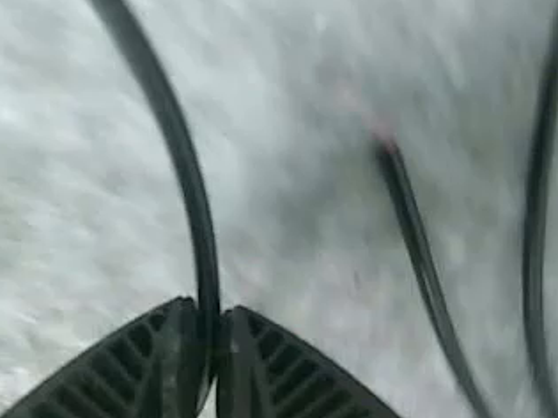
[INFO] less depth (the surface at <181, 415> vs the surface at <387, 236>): surface at <181, 415>
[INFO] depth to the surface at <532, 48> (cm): 13.4
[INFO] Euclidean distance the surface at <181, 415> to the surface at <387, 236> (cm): 5.2
